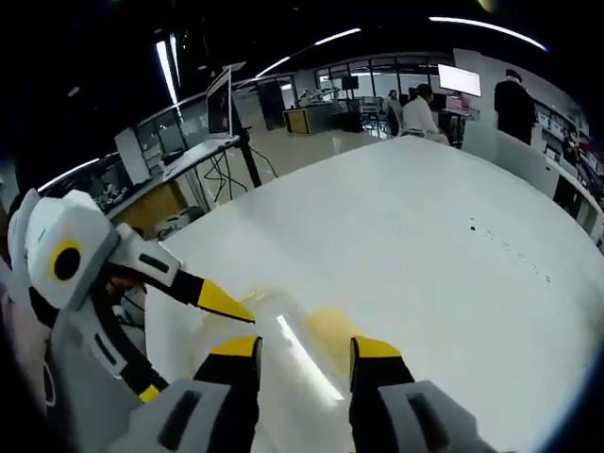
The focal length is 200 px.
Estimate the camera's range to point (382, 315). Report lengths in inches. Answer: Approx. 8.3 in
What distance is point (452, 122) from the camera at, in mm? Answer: Approx. 1836 mm
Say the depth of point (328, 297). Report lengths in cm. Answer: Approx. 24.7 cm
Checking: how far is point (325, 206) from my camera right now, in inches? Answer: Approx. 16.0 in
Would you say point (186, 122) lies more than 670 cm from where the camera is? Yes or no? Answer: No
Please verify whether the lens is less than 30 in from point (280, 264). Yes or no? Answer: Yes
